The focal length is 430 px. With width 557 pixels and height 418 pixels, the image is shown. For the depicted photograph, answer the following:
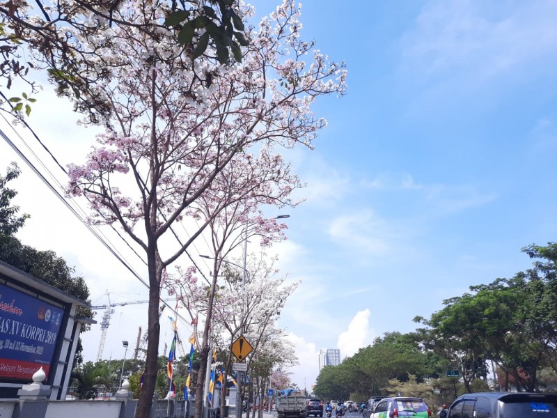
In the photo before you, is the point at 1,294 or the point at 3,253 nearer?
the point at 1,294

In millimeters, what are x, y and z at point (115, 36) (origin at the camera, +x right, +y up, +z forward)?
(-2252, 2387, 5902)

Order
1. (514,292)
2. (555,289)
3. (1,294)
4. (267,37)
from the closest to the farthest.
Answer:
(267,37)
(1,294)
(555,289)
(514,292)

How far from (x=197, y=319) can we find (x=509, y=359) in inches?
821

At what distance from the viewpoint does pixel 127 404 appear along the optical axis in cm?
1335

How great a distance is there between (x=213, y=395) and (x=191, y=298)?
1331 centimetres

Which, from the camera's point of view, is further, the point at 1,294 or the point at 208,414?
the point at 208,414

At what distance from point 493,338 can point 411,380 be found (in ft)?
81.6

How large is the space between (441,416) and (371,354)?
56889mm

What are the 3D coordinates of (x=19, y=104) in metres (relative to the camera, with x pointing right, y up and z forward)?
(-3.20, 1.29, 5.27)

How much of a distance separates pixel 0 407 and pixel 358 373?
65.0 meters

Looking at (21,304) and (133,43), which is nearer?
(133,43)

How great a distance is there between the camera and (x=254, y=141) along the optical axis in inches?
387

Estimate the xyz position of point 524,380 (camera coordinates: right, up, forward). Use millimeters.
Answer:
(20575, -14289, 35625)

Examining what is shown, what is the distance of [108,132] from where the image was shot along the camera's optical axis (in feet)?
30.2

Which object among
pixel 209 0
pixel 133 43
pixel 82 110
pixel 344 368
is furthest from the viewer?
pixel 344 368

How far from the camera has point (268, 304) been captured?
25953mm

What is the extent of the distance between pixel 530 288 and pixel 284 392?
38.3 m

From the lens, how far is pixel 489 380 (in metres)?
53.4

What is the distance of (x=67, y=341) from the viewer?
16688 millimetres

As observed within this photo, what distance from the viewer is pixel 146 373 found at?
23.0 feet

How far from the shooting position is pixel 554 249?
2333 centimetres

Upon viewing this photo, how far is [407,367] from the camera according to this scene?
5594 centimetres
